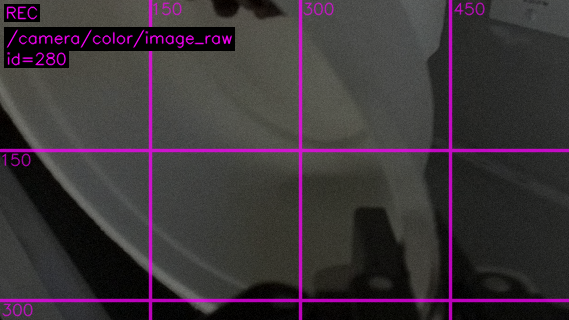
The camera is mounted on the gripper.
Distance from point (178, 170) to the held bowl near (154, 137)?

1.4 cm

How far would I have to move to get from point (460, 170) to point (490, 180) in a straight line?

2.8 cm

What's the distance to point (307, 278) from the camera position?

22.1 cm

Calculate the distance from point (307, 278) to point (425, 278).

8.3 cm

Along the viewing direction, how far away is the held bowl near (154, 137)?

23.9 cm

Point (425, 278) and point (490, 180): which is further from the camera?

point (490, 180)

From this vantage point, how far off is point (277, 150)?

23.7 cm

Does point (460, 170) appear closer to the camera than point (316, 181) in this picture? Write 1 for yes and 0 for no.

0

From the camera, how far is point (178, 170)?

24.0 cm

